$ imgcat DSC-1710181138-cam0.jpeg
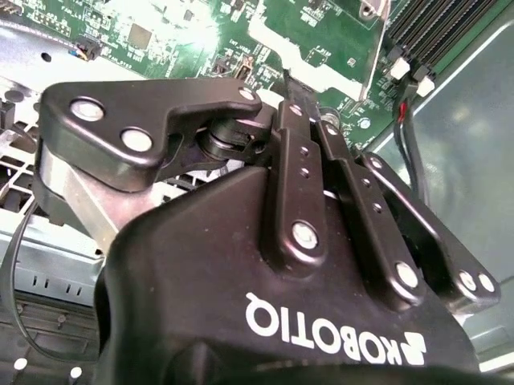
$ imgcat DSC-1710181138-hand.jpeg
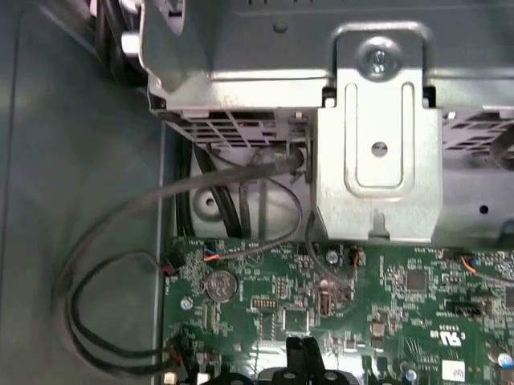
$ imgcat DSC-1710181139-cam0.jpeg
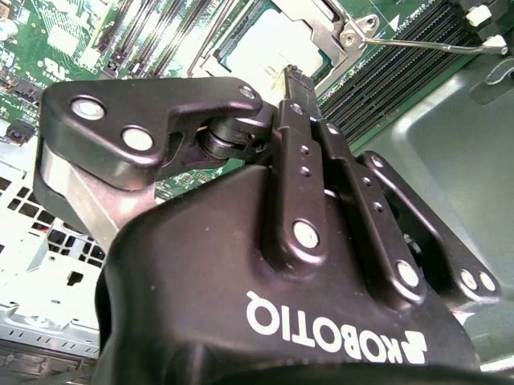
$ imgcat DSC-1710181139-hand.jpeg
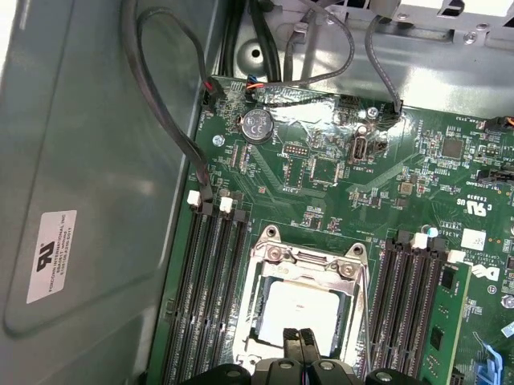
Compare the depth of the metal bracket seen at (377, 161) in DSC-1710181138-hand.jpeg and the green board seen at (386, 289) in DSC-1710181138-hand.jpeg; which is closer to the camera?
metal bracket
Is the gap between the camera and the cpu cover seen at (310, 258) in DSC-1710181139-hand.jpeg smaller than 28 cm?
Yes
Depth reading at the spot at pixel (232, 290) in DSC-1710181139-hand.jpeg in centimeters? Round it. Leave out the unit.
21
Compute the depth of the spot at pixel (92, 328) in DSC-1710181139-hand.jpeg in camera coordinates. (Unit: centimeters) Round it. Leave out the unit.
14
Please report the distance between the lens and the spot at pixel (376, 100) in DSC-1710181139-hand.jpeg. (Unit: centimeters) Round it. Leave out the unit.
20
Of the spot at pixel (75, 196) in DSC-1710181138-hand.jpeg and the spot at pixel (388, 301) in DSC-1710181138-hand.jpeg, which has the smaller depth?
spot at pixel (75, 196) in DSC-1710181138-hand.jpeg
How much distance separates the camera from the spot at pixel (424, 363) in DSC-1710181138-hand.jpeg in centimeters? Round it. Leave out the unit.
19
